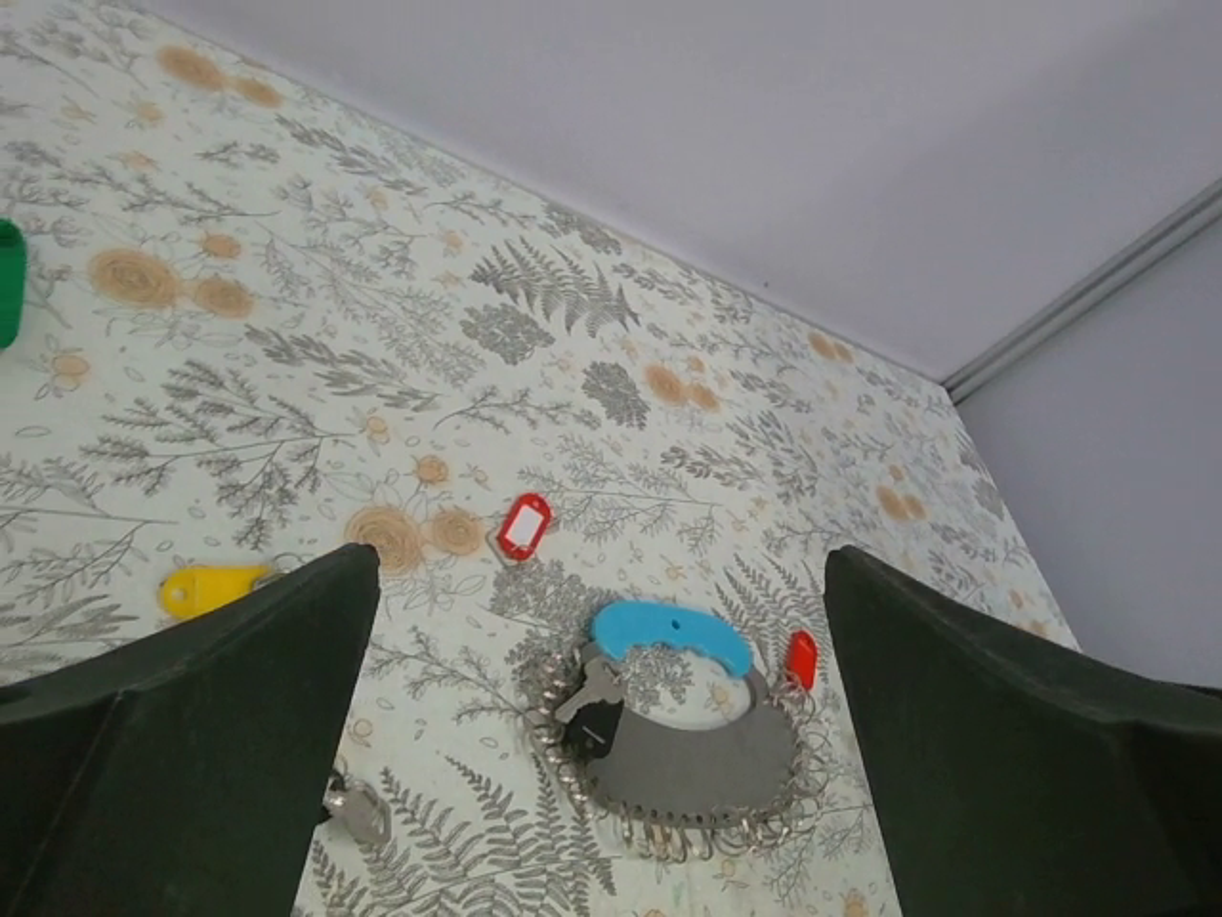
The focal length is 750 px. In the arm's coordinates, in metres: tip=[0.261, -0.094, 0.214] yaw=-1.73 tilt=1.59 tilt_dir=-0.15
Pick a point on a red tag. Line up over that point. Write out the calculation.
Red tag: at (527, 520)
Spot straight below the gripper: (306, 818)
Error right in the picture ≈ 0.078 m
Error up in the picture ≈ 0.172 m
Picture right, in the arm's axes = (cos(yaw), sin(yaw)) = (cos(-1.73), sin(-1.73)) = (-0.159, -0.987)
Picture up, in the arm's axes = (-sin(yaw), cos(yaw)) = (0.987, -0.159)
Move = error right × picture right + error up × picture up = 0.078 × (-0.159, -0.987) + 0.172 × (0.987, -0.159) = (0.157, -0.104) m
New position = tip + move = (0.261, -0.094) + (0.157, -0.104) = (0.418, -0.198) m
Distance to move = √(0.157² + (-0.104)²) = 0.188 m
Lined up before moving (within 0.02 m)? 0.188 ≥ 0.02, so no
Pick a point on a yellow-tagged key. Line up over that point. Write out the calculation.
Yellow-tagged key: at (193, 591)
Spot straight below the gripper: (306, 818)
Error right in the picture ≈ -0.067 m
Error up in the picture ≈ 0.075 m
Picture right, in the arm's axes = (cos(yaw), sin(yaw)) = (cos(-1.73), sin(-1.73)) = (-0.159, -0.987)
Picture up, in the arm's axes = (-sin(yaw), cos(yaw)) = (0.987, -0.159)
Move = error right × picture right + error up × picture up = -0.067 × (-0.159, -0.987) + 0.075 × (0.987, -0.159) = (0.085, 0.054) m
New position = tip + move = (0.261, -0.094) + (0.085, 0.054) = (0.346, -0.040) m
Distance to move = √(0.085² + 0.054²) = 0.101 m
Lined up before moving (within 0.02 m)? 0.101 ≥ 0.02, so no
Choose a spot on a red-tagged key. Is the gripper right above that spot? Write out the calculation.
Red-tagged key: at (804, 650)
Spot straight below the gripper: (306, 818)
Error right in the picture ≈ 0.289 m
Error up in the picture ≈ 0.151 m
Picture right, in the arm's axes = (cos(yaw), sin(yaw)) = (cos(-1.73), sin(-1.73)) = (-0.159, -0.987)
Picture up, in the arm's axes = (-sin(yaw), cos(yaw)) = (0.987, -0.159)
Move = error right × picture right + error up × picture up = 0.289 × (-0.159, -0.987) + 0.151 × (0.987, -0.159) = (0.103, -0.309) m
New position = tip + move = (0.261, -0.094) + (0.103, -0.309) = (0.364, -0.403) m
Distance to move = √(0.103² + (-0.309)²) = 0.326 m
Lined up (within 0.02 m)? 0.326 ≥ 0.02, so no
